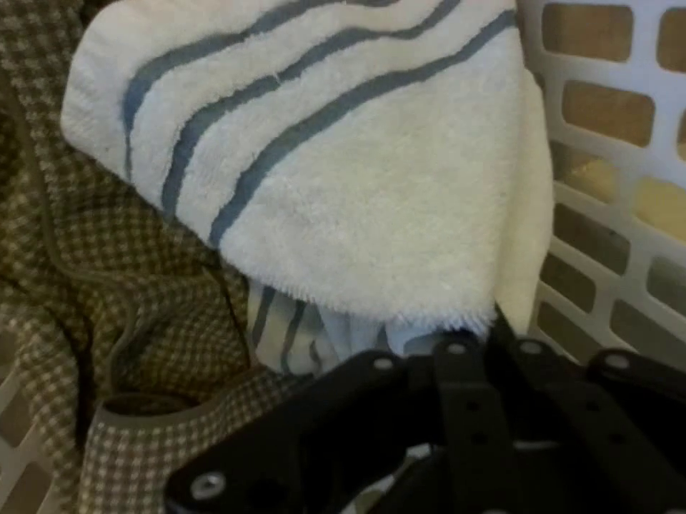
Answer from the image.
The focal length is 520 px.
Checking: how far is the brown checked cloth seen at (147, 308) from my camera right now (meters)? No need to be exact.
Around 0.30 m
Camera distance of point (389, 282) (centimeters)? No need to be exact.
Around 15 cm
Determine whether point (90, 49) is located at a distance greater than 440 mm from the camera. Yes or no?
No
